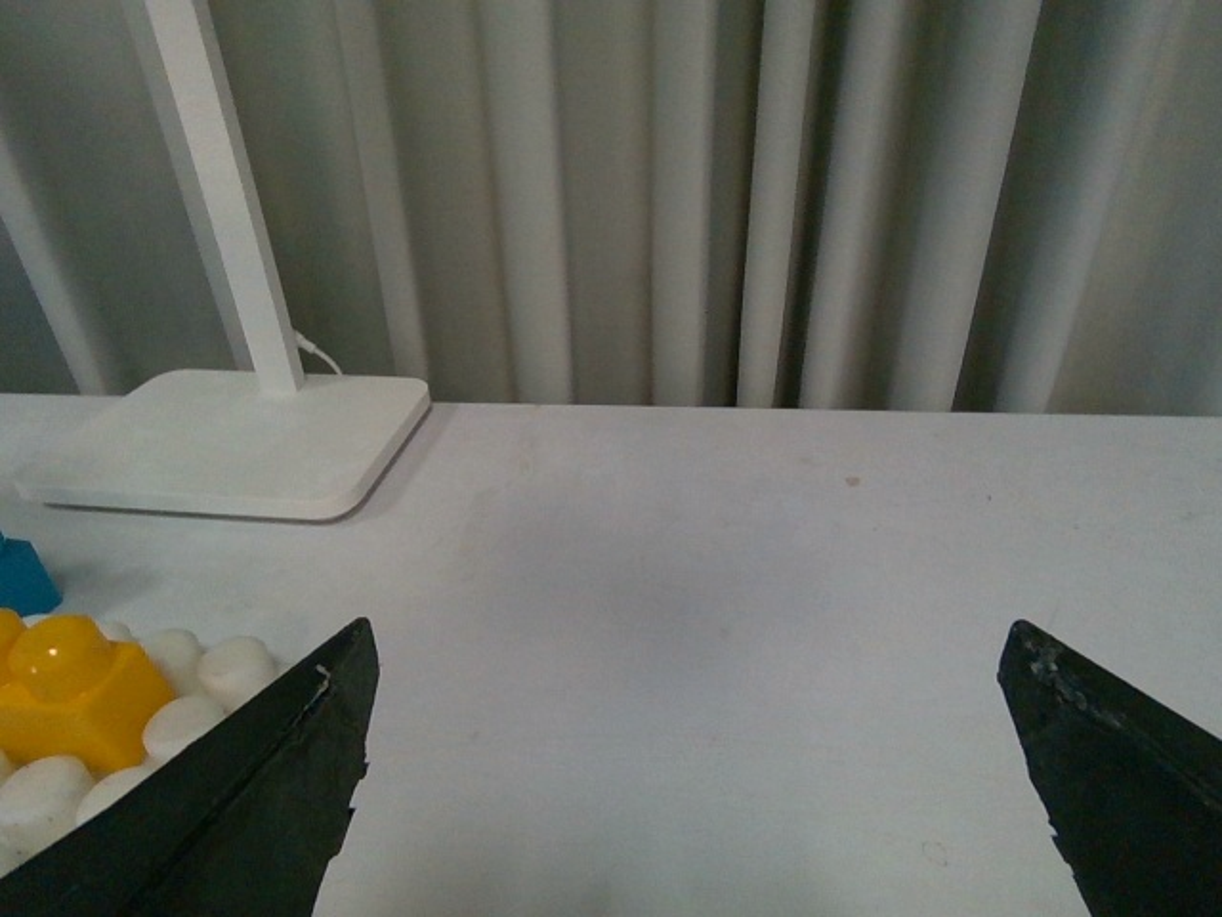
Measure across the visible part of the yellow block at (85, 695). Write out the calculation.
Actual span ≈ 4.8 cm
Edge pixels: (82, 760), (89, 619)
Span in the image = √((89 - 82)² + (760 - 619)²) = 141 px
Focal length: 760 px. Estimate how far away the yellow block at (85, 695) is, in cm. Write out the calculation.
Depth = focal length · actual span / span in the image = 760 · 4.8 / 141 = 25.9 cm
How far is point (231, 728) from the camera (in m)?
0.08
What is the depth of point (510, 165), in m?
0.49
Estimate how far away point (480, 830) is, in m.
0.26
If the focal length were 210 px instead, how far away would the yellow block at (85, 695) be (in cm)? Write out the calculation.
Depth = focal length · actual span / span in the image = 210 · 4.8 / 141 = 7.1 cm
